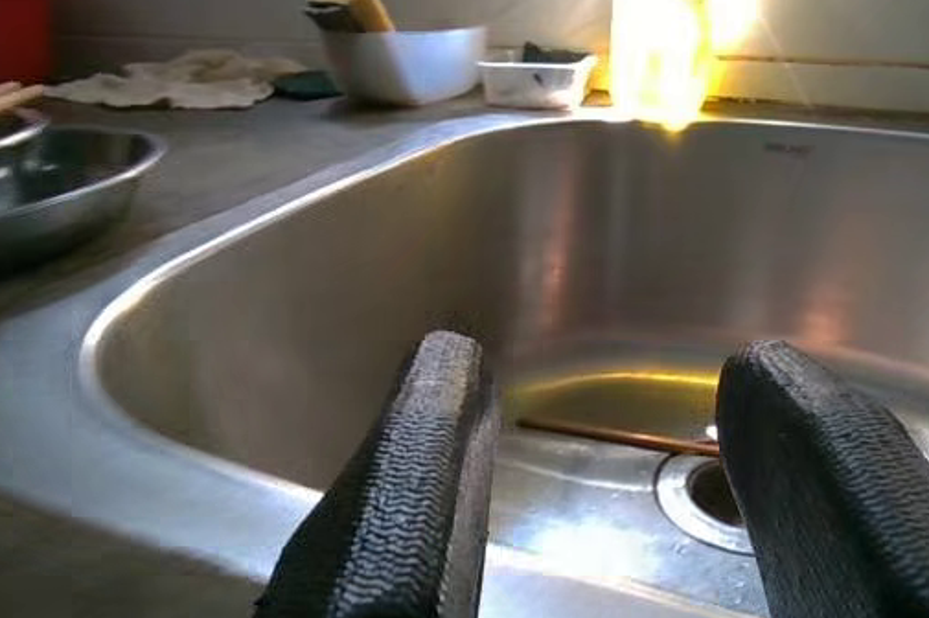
Q: Would the drain be on the left or right hand side of a person looking over the camera's shoulder?
A: right
Q: Moving sideways, through which edge could the drain leave the frame after the shorter trip: left or right?
A: right
